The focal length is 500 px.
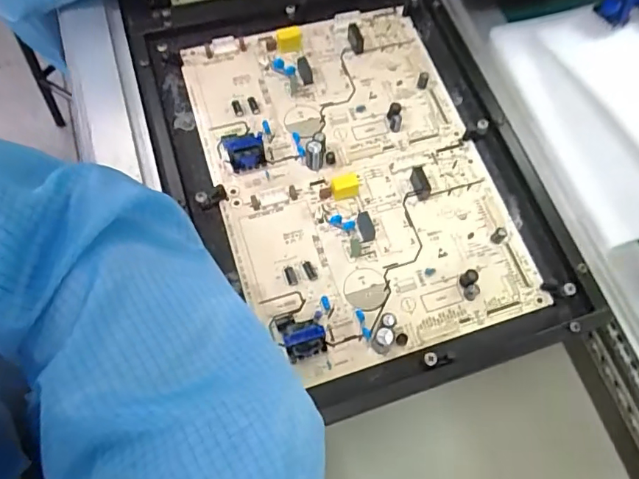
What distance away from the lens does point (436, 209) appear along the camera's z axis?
14.32 inches

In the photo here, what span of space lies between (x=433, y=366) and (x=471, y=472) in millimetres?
137

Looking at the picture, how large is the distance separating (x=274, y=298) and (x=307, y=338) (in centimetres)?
4.4

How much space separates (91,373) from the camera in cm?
24.1

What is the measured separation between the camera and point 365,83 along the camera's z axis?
410mm

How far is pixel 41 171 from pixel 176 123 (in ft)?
0.45

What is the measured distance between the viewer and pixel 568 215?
1.177ft

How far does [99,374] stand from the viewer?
242mm

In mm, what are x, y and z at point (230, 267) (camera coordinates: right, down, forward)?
(-61, 20, 347)

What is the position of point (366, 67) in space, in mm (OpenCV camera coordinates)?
(40, -143, 416)

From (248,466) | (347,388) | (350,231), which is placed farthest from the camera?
(350,231)

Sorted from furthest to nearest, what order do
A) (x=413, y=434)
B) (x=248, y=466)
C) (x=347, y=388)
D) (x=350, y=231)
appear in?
(x=413, y=434)
(x=350, y=231)
(x=347, y=388)
(x=248, y=466)

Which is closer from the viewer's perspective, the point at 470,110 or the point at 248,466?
the point at 248,466

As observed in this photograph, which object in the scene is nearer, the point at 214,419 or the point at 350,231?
the point at 214,419

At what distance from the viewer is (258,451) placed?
225 millimetres

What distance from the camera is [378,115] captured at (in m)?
0.39

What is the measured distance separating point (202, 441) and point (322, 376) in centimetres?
10.6

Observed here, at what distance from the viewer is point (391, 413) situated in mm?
393

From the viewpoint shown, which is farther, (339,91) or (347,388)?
(339,91)

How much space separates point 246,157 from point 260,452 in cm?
21.0

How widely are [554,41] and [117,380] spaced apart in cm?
39.3

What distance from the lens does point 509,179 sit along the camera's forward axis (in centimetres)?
37.8

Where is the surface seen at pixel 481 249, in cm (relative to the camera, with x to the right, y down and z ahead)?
(11.8, 0.8, 35.0)
